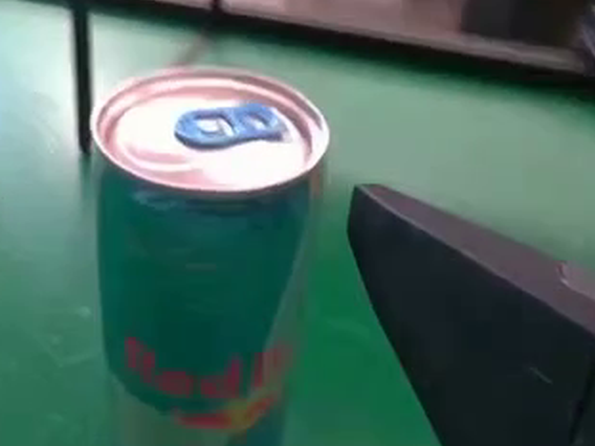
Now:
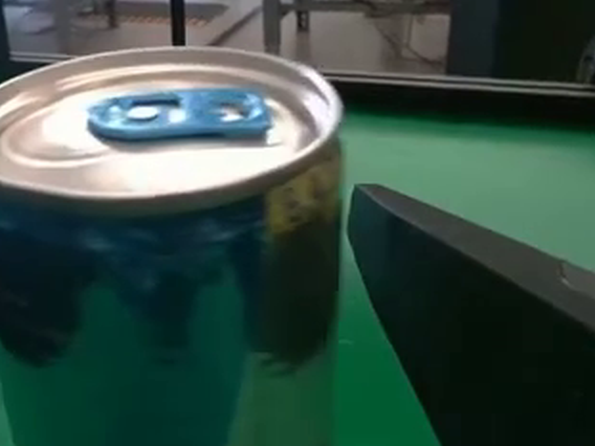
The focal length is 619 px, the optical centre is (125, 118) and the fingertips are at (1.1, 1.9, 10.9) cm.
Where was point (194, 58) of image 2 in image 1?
[236, 77]
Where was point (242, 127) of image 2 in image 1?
[267, 132]
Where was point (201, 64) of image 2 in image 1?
[241, 82]
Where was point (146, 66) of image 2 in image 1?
[205, 79]
